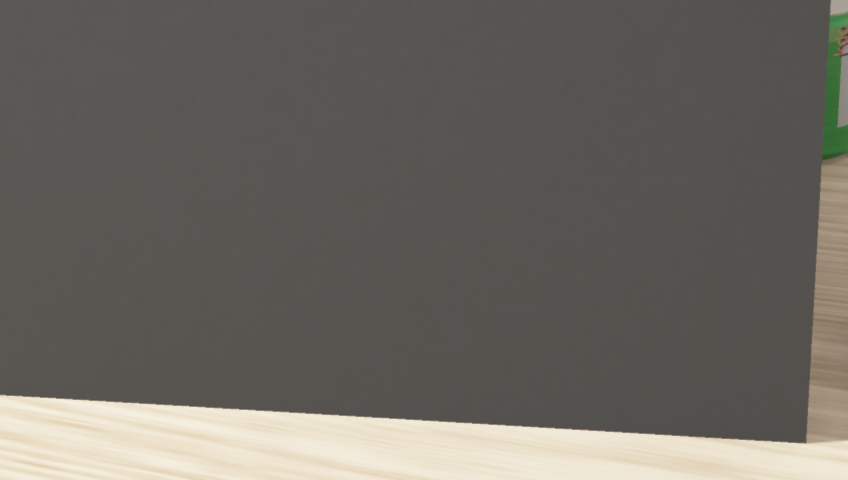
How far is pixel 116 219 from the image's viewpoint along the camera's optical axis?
670mm

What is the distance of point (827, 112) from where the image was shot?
914 mm

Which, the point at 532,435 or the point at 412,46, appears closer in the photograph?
the point at 412,46

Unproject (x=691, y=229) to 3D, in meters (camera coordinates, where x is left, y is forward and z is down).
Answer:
(-0.106, 0.619, -0.004)

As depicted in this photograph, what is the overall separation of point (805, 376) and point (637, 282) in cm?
7.9

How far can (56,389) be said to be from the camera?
2.341ft

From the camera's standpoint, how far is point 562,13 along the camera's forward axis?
0.59 metres

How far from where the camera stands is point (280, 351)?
681 millimetres

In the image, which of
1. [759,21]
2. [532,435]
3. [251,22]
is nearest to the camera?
[759,21]

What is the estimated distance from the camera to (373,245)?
650mm

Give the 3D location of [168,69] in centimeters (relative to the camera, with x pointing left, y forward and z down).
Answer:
(10.4, 63.6, -6.9)

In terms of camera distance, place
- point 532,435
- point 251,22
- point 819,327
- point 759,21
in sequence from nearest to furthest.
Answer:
point 759,21 → point 251,22 → point 532,435 → point 819,327

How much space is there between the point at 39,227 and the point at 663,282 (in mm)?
270

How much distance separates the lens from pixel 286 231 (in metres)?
0.66

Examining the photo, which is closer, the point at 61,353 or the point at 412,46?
the point at 412,46

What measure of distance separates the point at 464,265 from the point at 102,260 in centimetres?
16.1

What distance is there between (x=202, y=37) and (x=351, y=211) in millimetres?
93

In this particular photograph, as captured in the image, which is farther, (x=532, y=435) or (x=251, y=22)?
(x=532, y=435)

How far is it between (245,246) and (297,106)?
7.0 centimetres

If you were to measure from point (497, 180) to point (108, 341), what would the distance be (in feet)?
0.65

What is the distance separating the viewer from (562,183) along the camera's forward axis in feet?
2.04

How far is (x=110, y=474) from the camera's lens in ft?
2.15

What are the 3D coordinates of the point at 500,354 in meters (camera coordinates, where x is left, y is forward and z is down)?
(-0.032, 0.659, 0.048)
